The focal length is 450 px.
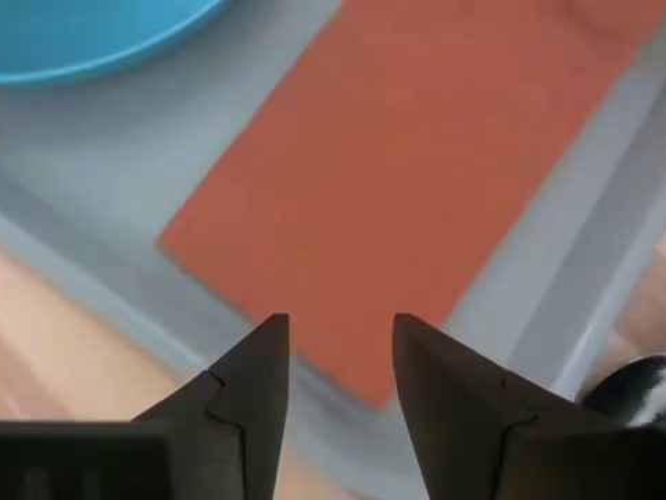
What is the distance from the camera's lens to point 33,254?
16.7cm

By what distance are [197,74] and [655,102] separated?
0.21 m

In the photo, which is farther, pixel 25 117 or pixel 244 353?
pixel 25 117

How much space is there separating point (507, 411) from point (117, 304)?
148mm

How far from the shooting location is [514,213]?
205 mm

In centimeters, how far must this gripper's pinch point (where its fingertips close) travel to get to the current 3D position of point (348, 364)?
8.3

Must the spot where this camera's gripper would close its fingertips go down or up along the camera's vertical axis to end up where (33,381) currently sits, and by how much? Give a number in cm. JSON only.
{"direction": "down", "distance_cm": 3.5}

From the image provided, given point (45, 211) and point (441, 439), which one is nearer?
point (441, 439)

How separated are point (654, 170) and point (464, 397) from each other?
7.48 inches

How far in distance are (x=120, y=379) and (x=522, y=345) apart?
6.82 inches

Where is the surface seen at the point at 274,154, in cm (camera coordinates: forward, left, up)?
(19.9, 2.6, 4.2)

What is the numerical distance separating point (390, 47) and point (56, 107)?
0.15 meters

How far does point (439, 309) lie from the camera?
7.55 inches

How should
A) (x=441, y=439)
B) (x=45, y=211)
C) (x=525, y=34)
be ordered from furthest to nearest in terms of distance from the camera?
(x=525, y=34)
(x=45, y=211)
(x=441, y=439)

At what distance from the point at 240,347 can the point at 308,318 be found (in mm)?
106

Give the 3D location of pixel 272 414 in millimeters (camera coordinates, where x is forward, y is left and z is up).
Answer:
(79, 11, -29)

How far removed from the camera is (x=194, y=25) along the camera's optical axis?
176mm

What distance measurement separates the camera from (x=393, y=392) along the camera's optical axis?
188 millimetres

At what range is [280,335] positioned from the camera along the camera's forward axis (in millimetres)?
91

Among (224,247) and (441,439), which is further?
(224,247)

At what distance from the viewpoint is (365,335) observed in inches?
7.46

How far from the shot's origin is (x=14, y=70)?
7.38 inches

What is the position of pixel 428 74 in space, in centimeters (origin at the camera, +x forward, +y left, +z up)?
(21.1, -4.3, 8.0)

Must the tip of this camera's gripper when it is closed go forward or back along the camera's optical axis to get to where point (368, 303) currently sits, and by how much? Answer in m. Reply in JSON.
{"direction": "forward", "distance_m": 0.082}

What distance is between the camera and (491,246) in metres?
0.20

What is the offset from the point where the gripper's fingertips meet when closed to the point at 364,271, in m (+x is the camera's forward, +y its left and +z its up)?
(0.084, -0.011, 0.010)

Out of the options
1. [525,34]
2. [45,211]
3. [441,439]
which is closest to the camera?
[441,439]
